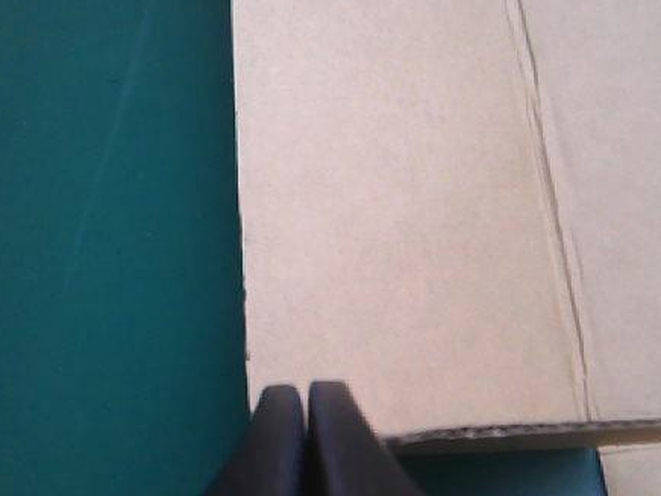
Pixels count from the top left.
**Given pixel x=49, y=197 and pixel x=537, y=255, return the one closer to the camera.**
pixel x=537, y=255

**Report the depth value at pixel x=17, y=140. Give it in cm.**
about 28.8 cm

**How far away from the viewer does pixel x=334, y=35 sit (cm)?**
about 23.7 cm

